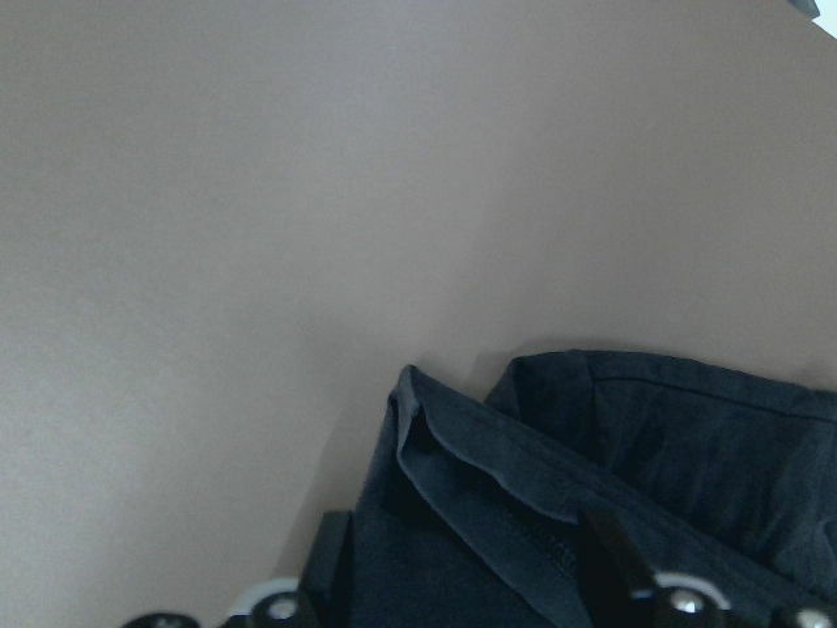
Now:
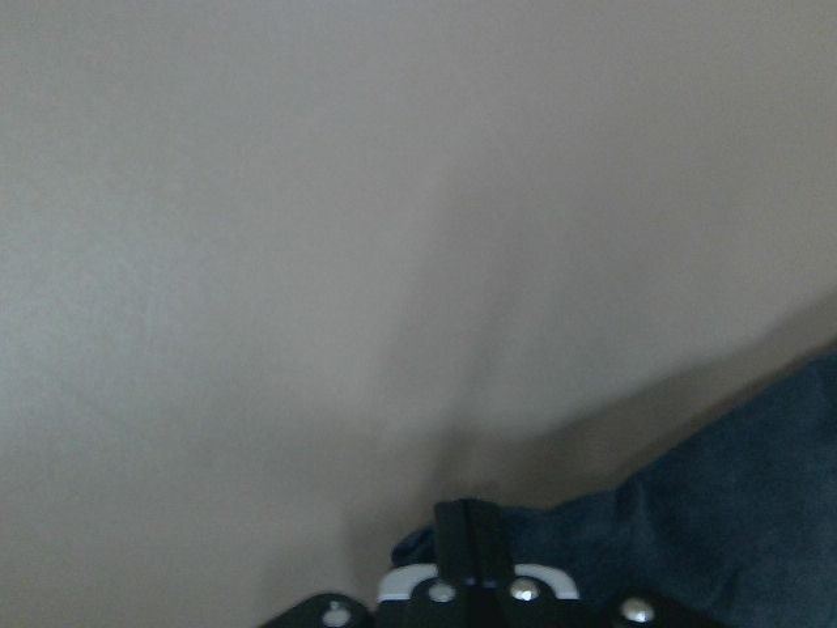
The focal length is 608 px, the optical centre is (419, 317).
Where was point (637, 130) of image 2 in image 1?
out of view
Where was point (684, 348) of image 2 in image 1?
out of view
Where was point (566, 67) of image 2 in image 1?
out of view
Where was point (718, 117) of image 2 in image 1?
out of view
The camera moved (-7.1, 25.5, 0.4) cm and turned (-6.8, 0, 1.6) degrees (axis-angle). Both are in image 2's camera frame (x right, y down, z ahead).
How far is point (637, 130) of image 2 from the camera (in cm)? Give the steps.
In image 1: out of view, so can't triangulate
Estimated depth ≈ 20.1 cm
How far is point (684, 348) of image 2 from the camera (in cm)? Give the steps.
In image 1: out of view, so can't triangulate
Estimated depth ≈ 18.9 cm
